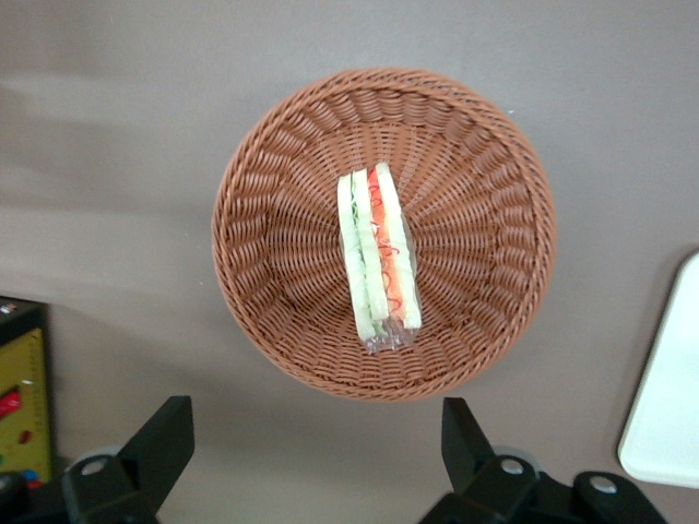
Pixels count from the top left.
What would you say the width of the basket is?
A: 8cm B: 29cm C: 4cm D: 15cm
B

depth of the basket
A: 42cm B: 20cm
A

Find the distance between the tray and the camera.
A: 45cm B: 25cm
A

